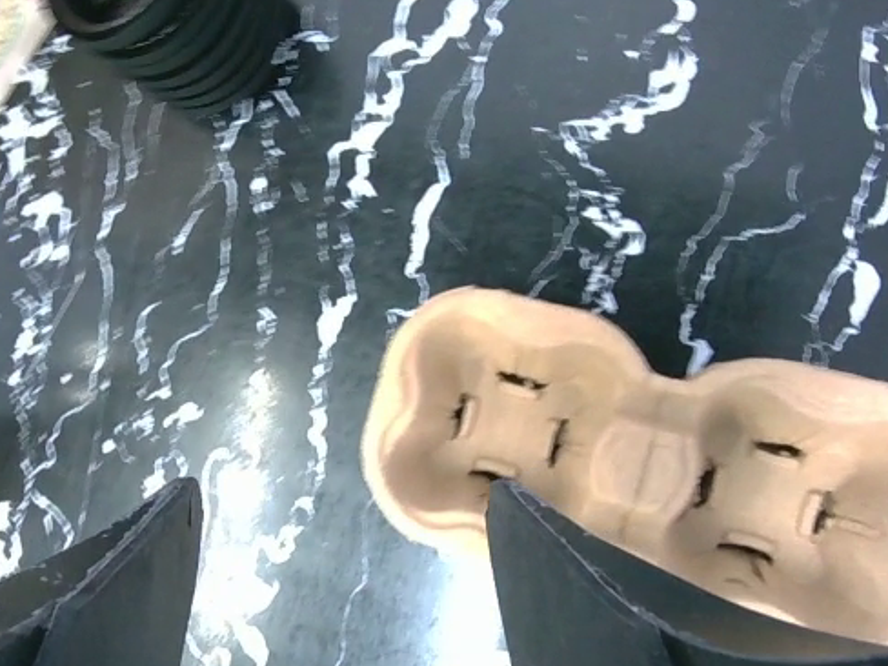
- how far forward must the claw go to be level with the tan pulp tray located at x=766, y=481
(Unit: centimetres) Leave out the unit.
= 8.0
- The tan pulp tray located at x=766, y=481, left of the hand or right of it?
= right
